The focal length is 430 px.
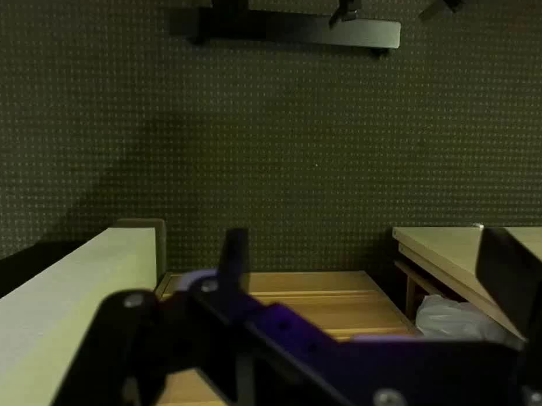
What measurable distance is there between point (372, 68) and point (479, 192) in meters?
0.56

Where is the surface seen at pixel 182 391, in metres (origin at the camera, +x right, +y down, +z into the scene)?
(-0.152, 0.327, 0.742)

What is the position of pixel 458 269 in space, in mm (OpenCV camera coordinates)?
(446, 160, 996)

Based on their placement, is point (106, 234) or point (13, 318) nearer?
point (13, 318)

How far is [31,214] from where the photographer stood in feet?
4.37

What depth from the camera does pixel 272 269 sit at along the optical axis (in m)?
1.43

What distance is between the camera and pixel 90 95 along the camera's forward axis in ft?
4.24

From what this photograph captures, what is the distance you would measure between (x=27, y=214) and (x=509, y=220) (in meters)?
1.58

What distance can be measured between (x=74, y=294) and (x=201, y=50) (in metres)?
0.85

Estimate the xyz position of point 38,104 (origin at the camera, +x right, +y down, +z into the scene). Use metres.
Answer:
(-0.682, -0.290, 1.284)

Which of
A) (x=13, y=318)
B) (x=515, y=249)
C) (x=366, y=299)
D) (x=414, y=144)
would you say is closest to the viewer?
(x=515, y=249)

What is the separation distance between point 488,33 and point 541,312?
4.994 feet

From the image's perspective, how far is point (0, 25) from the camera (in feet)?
4.09

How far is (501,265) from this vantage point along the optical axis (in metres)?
0.14

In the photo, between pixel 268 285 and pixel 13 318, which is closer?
pixel 13 318

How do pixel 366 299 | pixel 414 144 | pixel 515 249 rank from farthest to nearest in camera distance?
pixel 414 144, pixel 366 299, pixel 515 249

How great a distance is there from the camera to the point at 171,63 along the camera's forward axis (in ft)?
4.25

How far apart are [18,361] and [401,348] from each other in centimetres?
53.6

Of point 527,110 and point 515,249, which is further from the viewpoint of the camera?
point 527,110

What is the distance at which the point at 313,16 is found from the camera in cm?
124.3

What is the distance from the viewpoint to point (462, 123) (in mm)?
1393

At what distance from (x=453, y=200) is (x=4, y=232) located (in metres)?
1.44

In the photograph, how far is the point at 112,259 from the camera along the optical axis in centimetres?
93.1
